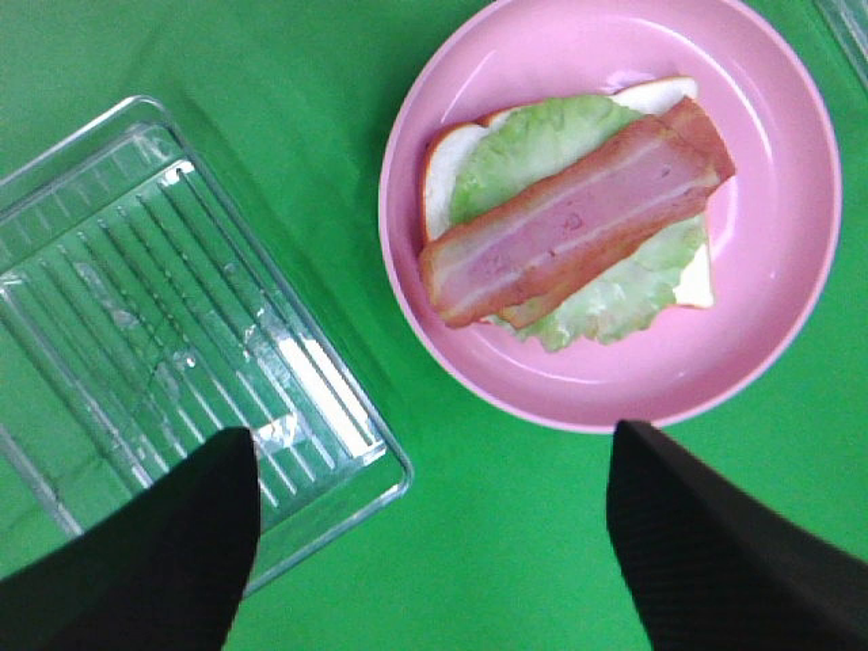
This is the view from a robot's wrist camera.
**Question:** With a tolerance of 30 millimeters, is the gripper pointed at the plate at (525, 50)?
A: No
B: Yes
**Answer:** A

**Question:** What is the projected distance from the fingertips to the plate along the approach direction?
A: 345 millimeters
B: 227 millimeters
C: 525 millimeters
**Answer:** B

